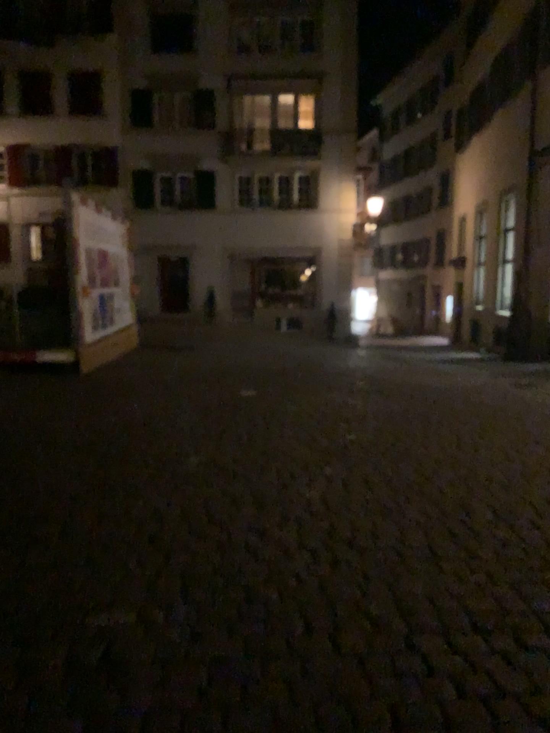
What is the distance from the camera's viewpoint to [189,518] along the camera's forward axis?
3549 millimetres

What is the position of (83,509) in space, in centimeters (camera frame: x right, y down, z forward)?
(-111, 88, 361)

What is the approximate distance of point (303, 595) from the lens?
272 cm

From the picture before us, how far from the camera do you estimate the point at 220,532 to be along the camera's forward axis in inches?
132

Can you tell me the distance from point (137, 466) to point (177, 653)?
7.40 feet

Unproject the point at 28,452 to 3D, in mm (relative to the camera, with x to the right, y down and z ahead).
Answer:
(-1831, 702, 4617)

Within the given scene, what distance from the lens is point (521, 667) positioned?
226 centimetres

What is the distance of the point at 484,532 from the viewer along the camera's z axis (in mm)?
3438

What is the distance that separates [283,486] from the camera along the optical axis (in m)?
4.14

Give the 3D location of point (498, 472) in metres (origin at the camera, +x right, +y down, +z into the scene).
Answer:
(1.63, 0.83, 4.48)

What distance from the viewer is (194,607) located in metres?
2.62

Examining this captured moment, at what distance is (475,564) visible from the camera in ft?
10.0

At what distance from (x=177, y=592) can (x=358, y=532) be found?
3.69ft

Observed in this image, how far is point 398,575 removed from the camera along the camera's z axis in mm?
2926

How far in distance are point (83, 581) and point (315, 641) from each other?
43.3 inches
